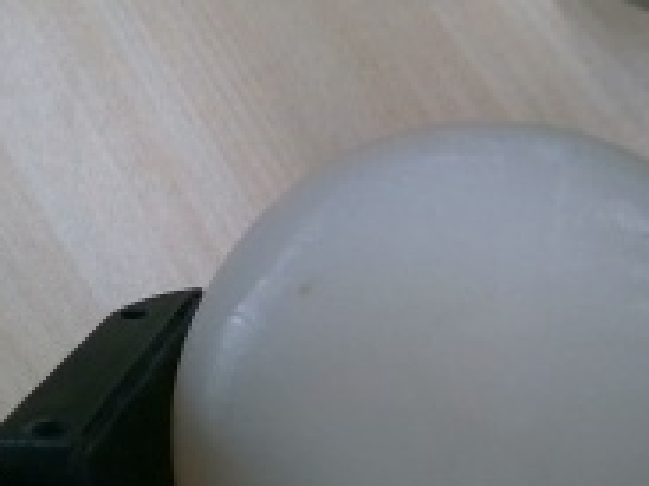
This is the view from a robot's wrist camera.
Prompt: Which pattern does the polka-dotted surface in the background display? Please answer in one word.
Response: Woodgrain

Prompt: If you measured from the camera, would the spot at pixel (115, 129) or the white ball at (487, 427) be closer?
Response: The white ball at (487, 427)

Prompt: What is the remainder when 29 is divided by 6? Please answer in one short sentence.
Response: The remainder is 5.

Prompt: Depth check: which is nearer the camera, the spot at pixel (115, 402) or the spot at pixel (15, 179)?
Response: The spot at pixel (115, 402)

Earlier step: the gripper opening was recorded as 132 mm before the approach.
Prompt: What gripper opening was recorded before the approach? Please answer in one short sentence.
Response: The recorded gripper opening was 132 mm.

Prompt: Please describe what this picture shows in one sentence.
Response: The picture shows a large, pale, rounded object in front of a light wood-grain surface, with a black gripper part at the lower left.

Prompt: Estimate depth: the spot at pixel (235, 104). In centimeters, please. Write numbers in words.
Response: Sixteen centimetres

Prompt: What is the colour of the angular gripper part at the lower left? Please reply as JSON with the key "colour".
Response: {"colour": "black"}

